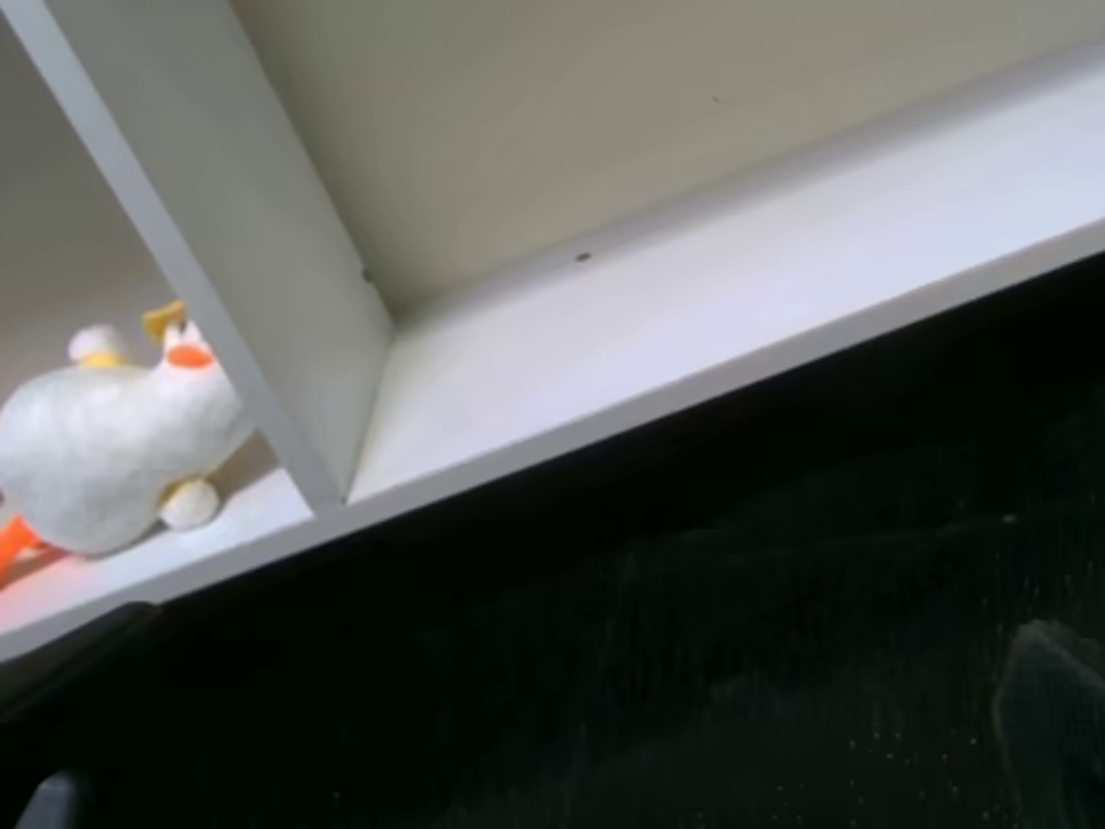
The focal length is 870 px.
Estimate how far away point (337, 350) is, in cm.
37.3
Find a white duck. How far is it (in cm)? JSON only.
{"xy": [112, 430], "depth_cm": 33.9}
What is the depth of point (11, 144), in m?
0.415
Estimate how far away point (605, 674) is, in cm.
32.9
